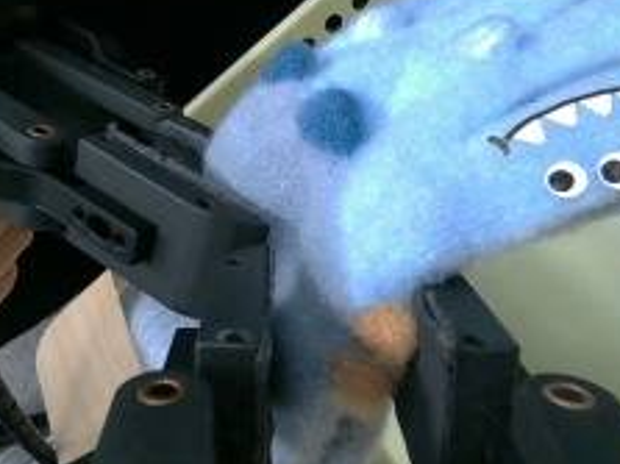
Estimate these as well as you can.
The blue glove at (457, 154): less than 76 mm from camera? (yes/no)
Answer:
No.
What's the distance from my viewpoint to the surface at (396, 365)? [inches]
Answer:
~3.9 in.
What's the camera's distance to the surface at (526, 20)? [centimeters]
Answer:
~11.3 cm.
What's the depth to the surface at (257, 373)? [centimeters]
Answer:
~6.8 cm.
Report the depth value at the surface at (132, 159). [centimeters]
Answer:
~11.6 cm.
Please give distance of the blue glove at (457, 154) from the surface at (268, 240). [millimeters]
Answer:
~39 mm.
